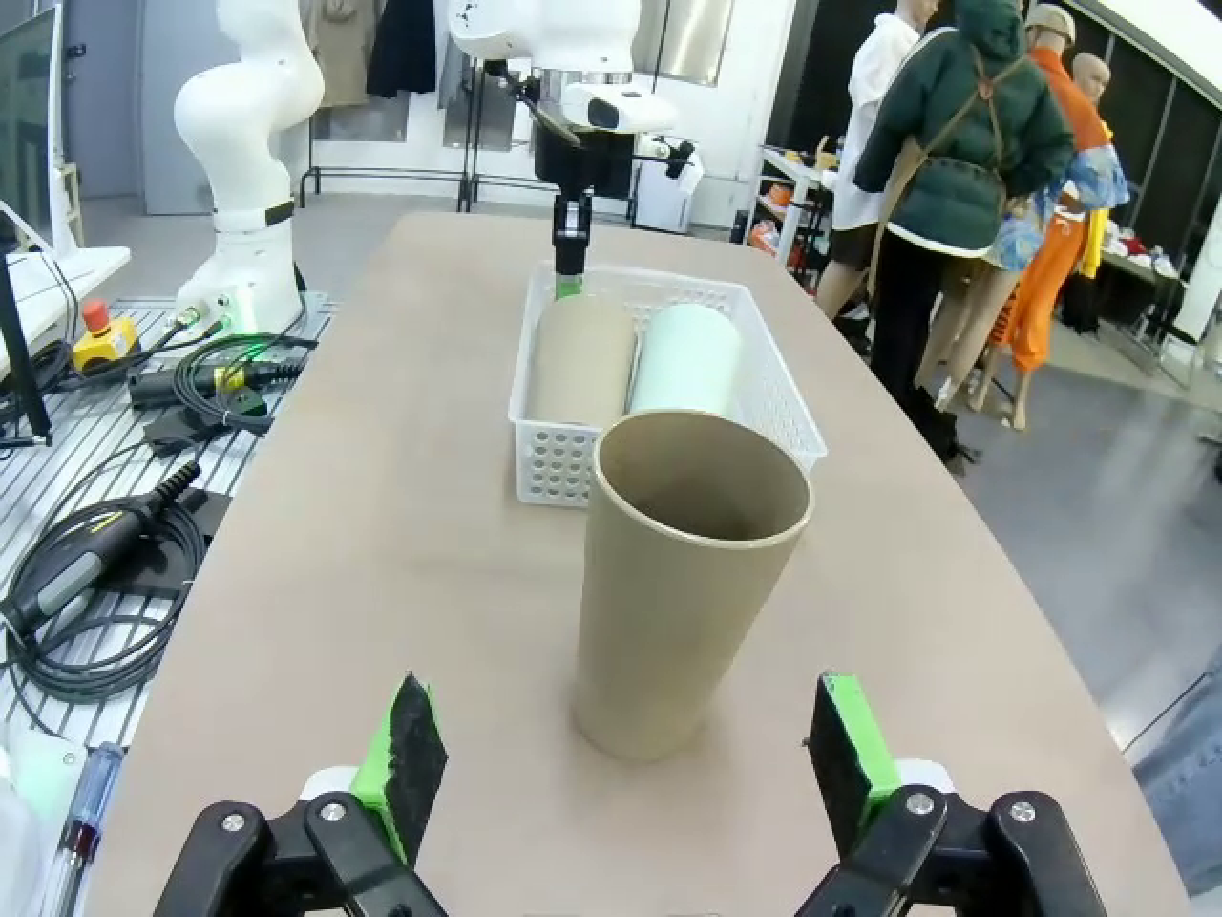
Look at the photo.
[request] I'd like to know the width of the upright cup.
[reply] To grasp the upright cup, the gripper must open about 2.9 inches.
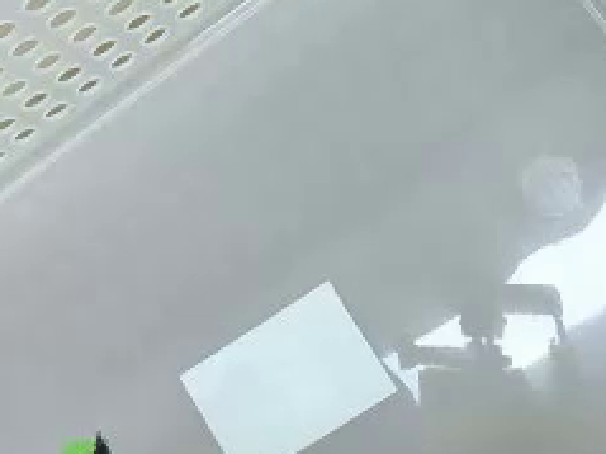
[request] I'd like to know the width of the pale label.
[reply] To grasp the pale label, the gripper must open about 1.4 inches.
